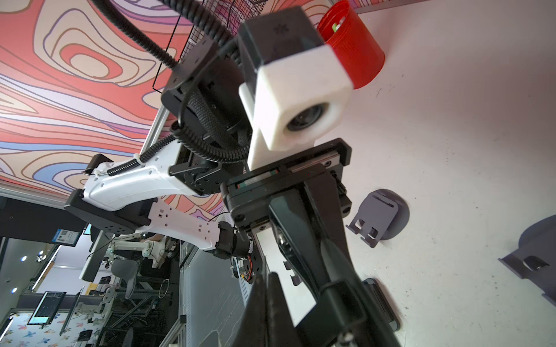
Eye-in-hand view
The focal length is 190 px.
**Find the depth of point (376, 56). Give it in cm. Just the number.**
46.7

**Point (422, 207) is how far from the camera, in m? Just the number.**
0.317

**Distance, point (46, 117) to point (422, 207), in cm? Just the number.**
95.7

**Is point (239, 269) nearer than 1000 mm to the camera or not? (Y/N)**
Y.

